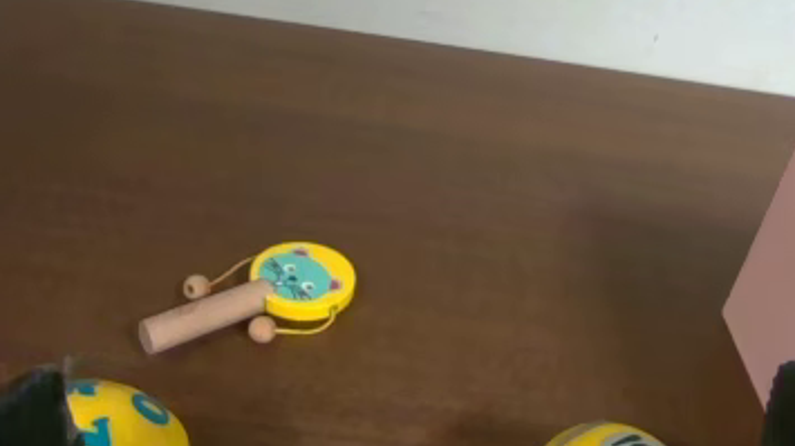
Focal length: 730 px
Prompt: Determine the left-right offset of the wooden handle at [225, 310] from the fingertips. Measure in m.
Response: 0.088m to the left.

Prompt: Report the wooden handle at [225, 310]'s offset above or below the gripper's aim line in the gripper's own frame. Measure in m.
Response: Shift 0.130m down.

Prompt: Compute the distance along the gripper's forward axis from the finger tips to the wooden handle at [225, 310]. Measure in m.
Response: 0.181m along the approach axis.

